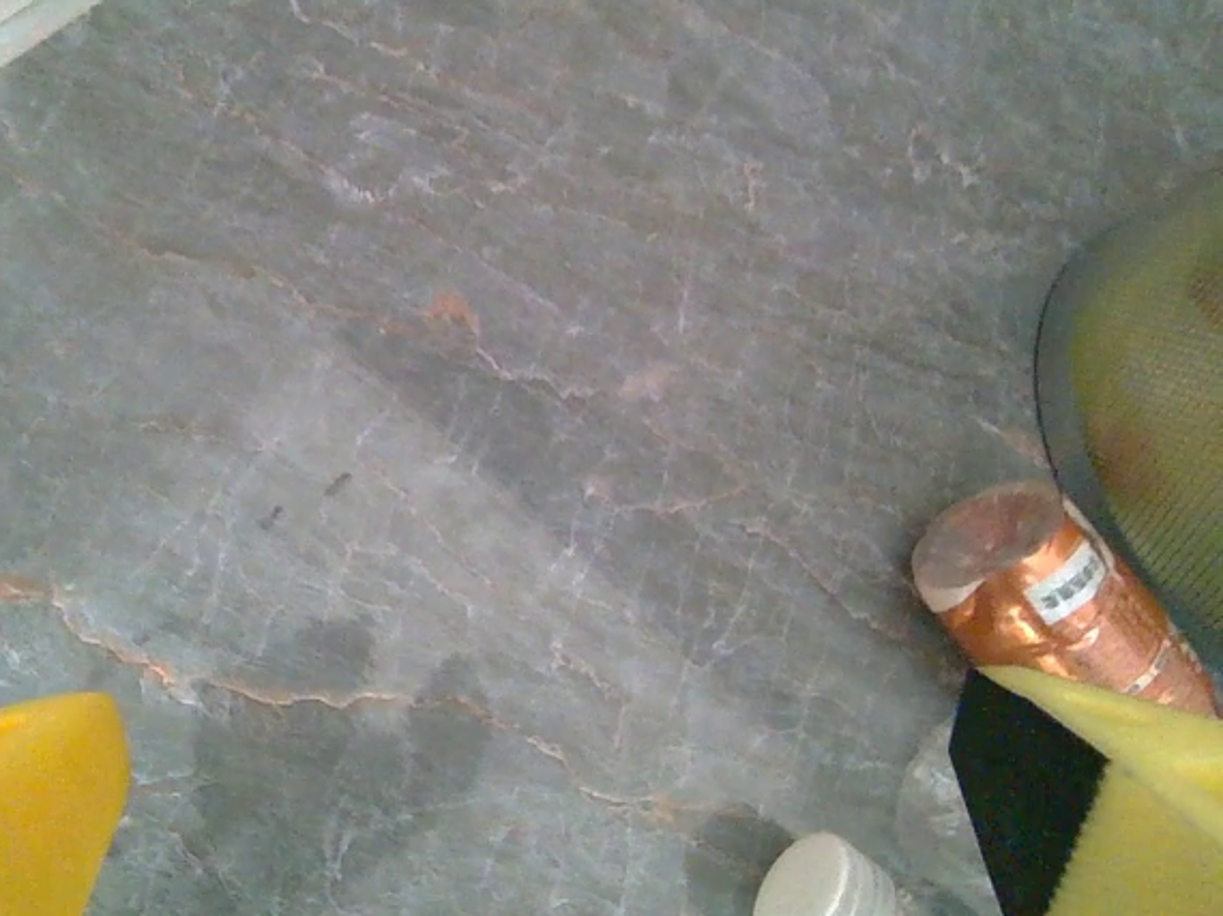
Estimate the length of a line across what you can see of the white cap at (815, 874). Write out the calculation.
Actual size ≈ 3.4 cm
Edges: (767, 874), (887, 874)
Size in the image = 887 − 767 = 120 px
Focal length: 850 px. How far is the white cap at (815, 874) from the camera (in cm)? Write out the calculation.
Distance from the camera = focal length × actual size ÷ size in the image = 850 × 3.4 ÷ 120 = 24.1 cm
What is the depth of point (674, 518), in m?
0.30
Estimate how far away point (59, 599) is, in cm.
24.8
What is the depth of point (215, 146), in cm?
29.9
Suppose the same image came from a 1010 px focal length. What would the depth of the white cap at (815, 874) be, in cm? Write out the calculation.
Distance from the camera = focal length × actual size ÷ size in the image = 1010 × 3.4 ÷ 120 = 28.6 cm
